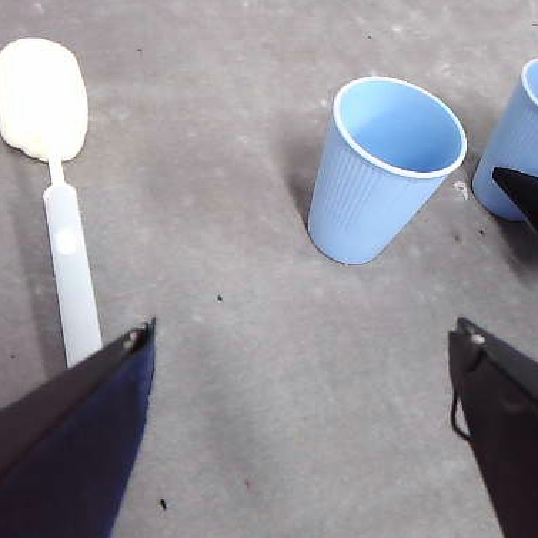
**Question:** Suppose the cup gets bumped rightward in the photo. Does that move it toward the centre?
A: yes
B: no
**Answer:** B

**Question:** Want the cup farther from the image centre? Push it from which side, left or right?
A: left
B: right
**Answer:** A

